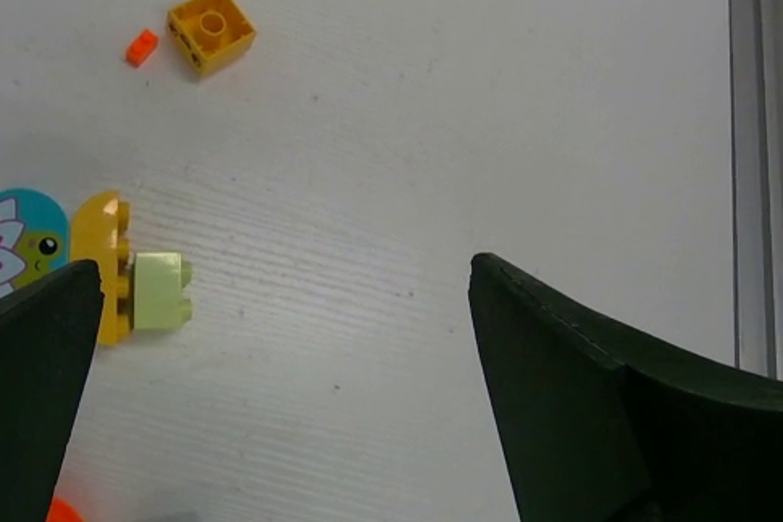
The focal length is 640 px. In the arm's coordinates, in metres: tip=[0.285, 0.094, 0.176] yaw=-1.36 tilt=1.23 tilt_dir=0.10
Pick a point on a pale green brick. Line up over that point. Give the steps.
Pale green brick: at (162, 291)
Spot straight below the gripper: (202, 340)
Error right in the picture ≈ -0.021 m
Error up in the picture ≈ 0.016 m
Picture right, in the arm's axes = (cos(yaw), sin(yaw)) = (cos(-1.36), sin(-1.36)) = (0.209, -0.978)
Picture up, in the arm's axes = (-sin(yaw), cos(yaw)) = (0.978, 0.209)
Move = error right * picture right + error up * picture up = -0.021 * (0.209, -0.978) + 0.016 * (0.978, 0.209) = (0.011, 0.024) m
New position = tip + move = (0.285, 0.094) + (0.011, 0.024) = (0.296, 0.118) m
Length of the move = sqrt(0.011^2 + 0.024^2) = 0.026 m
Lined up before the move (within 0.02 m)? 0.026 >= 0.02, so no
